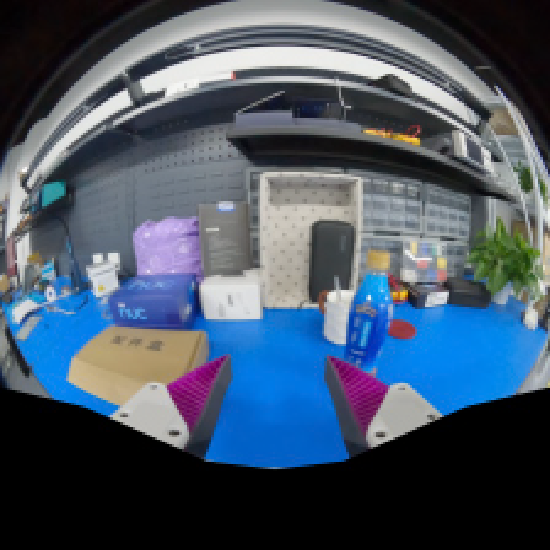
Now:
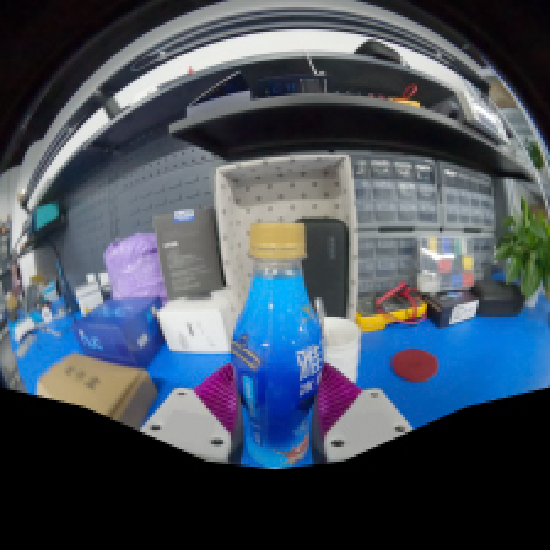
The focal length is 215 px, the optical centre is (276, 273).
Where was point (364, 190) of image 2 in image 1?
[366, 202]
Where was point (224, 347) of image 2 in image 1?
[257, 315]
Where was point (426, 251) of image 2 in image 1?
[407, 252]
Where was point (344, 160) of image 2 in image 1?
[358, 181]
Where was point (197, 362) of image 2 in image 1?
[236, 327]
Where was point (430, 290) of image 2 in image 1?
[410, 281]
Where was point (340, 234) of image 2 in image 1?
[349, 234]
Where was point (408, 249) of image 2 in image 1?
[395, 248]
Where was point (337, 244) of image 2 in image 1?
[346, 241]
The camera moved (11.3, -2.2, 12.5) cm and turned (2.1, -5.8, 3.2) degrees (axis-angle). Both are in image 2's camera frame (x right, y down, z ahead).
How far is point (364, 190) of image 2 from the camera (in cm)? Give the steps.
Same point in image 1: (366, 202)
Lens distortion: too large to triangulate
Depth by eye ≈ 42.5 cm
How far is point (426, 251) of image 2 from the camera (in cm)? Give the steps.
Same point in image 1: (407, 252)
Lens distortion: too large to triangulate
Depth by eye ≈ 40.3 cm
